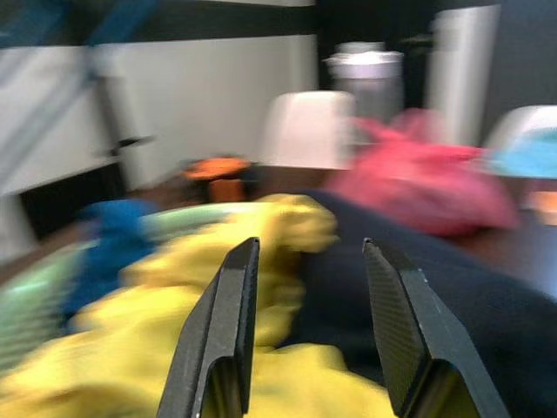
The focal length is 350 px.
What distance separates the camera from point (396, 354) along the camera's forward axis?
0.081m

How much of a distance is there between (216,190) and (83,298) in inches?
11.60

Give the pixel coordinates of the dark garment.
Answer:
[500,326]

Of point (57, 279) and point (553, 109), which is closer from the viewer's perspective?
point (57, 279)

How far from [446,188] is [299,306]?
269 mm

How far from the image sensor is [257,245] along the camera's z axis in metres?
0.102

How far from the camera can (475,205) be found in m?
0.423

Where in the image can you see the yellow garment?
(172, 339)

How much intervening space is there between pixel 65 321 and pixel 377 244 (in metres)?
0.261

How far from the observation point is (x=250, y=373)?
0.079 meters

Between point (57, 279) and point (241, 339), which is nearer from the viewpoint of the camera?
point (241, 339)

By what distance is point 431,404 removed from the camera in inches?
2.78

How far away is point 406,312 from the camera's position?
3.05 inches

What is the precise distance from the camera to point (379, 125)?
0.502m

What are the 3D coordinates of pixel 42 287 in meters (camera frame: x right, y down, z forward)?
(-0.182, 0.064, 0.268)

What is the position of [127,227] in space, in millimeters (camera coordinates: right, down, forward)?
(-128, 20, 296)

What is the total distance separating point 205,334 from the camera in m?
0.071

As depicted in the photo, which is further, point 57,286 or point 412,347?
point 57,286
